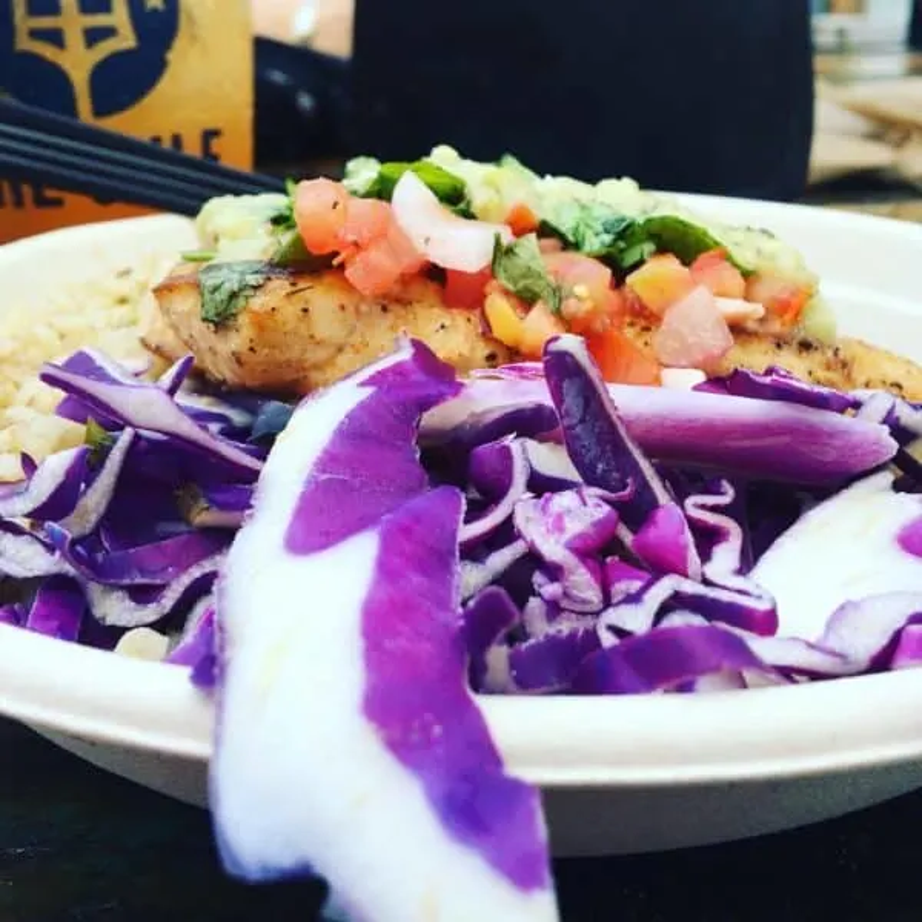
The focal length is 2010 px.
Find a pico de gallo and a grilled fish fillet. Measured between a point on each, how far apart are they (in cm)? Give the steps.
Pico de gallo: pixel (549, 258), depth ~ 33.7 cm
Grilled fish fillet: pixel (312, 329), depth ~ 32.6 cm
Offset in the image plane ~ 4.1 cm
Depth offset = 33.7 - 32.6 = 1.1 cm
Straight-line distance = sqrt(offset in the image plane**2 + depth offset**2) = sqrt(4.1**2 + 1.1**2) = 4.2 cm
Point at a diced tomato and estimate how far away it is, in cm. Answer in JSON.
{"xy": [693, 332], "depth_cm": 33.3}
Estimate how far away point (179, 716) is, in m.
0.242
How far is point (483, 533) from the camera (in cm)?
27.8
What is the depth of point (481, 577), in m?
0.273
